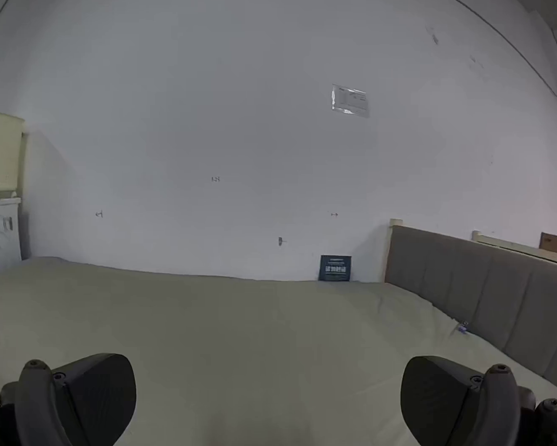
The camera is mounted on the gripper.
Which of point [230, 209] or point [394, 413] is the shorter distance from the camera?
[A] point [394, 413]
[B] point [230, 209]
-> [A]
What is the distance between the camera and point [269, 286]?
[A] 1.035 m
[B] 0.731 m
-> [A]
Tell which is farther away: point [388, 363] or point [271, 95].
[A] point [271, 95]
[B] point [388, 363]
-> [A]
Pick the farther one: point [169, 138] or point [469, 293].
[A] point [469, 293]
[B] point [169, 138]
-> [B]
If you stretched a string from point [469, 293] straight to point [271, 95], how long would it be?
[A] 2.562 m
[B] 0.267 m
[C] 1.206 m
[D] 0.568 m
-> [C]
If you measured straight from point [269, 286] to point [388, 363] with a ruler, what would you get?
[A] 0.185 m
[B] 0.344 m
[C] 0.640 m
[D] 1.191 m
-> [C]
